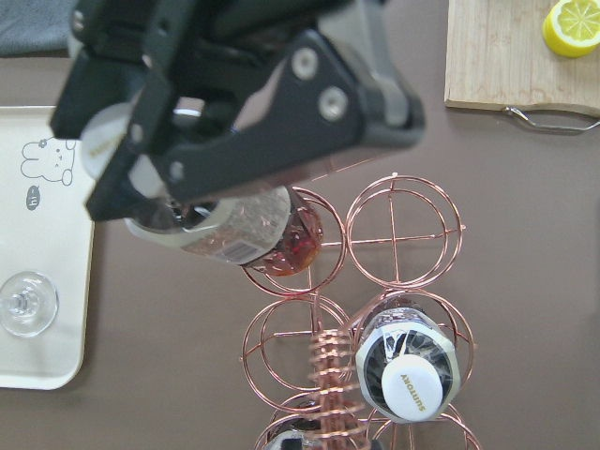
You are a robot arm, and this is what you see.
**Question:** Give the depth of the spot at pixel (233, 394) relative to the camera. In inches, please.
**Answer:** 17.6

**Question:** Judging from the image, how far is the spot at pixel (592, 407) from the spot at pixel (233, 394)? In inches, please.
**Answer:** 13.9

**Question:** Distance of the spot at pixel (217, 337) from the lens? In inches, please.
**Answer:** 17.9

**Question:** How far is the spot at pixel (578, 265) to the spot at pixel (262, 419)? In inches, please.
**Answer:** 14.0

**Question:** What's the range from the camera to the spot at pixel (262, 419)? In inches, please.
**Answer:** 17.4

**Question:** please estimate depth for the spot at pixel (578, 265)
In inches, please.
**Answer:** 17.2

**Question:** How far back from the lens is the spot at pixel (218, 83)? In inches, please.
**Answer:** 5.9

